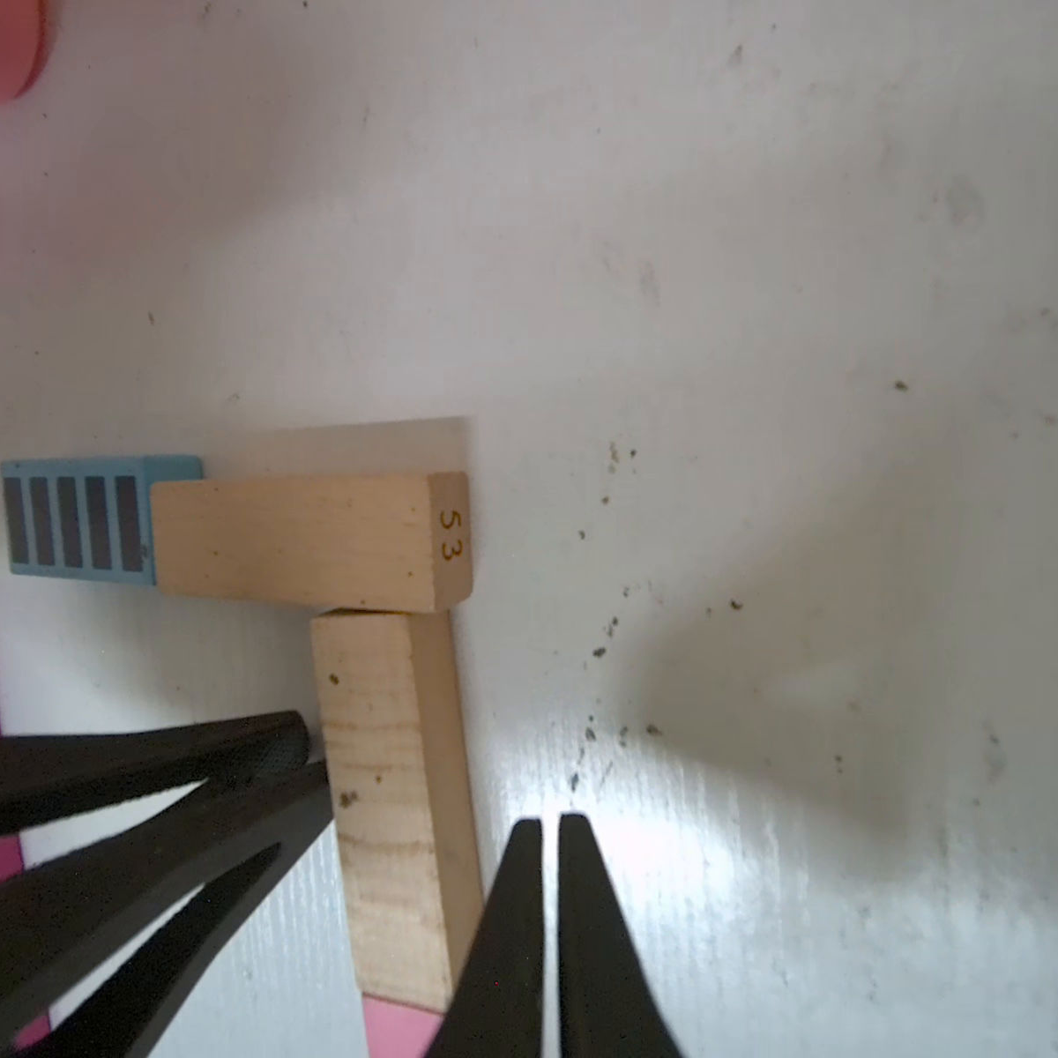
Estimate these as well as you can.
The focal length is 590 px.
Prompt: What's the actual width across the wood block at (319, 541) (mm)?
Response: The wood block at (319, 541): about 25 millimetres.

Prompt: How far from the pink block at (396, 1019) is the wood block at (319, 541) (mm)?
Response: Close to 96 millimetres.

